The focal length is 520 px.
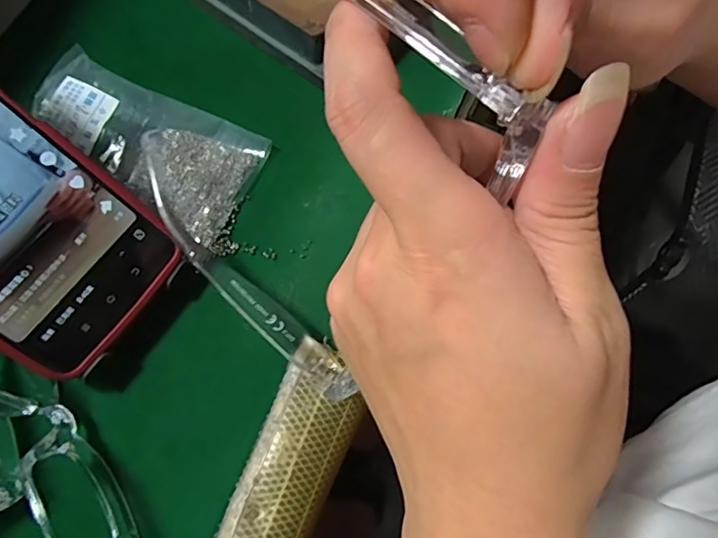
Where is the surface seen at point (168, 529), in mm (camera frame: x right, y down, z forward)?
(-81, 110, 219)

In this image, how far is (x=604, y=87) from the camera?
0.339ft

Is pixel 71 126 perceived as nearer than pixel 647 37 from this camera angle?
No

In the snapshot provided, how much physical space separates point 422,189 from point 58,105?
22.5 cm

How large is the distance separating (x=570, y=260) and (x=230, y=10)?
0.277 metres

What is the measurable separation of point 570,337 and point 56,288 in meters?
0.202

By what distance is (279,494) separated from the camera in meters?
0.222

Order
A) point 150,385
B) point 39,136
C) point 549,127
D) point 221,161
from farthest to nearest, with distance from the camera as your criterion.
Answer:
point 221,161, point 150,385, point 39,136, point 549,127

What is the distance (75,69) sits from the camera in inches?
10.62

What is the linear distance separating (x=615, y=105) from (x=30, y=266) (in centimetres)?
21.8

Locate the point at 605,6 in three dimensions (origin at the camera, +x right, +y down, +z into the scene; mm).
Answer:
(56, -60, 118)

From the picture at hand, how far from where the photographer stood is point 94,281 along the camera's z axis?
0.225m

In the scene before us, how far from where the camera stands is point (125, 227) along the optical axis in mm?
230

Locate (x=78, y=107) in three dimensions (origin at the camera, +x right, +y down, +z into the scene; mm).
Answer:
(-139, -80, 256)

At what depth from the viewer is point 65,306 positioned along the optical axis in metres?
0.219

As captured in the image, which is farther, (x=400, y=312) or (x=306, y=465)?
(x=306, y=465)

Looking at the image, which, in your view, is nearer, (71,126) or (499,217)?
(499,217)

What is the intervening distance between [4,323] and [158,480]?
91 mm

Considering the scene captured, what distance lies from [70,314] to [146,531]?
0.097 meters

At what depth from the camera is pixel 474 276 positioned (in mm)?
111

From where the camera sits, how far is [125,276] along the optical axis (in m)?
0.232

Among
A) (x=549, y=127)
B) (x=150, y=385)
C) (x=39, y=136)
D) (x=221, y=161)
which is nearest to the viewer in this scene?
(x=549, y=127)

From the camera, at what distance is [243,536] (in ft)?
0.704
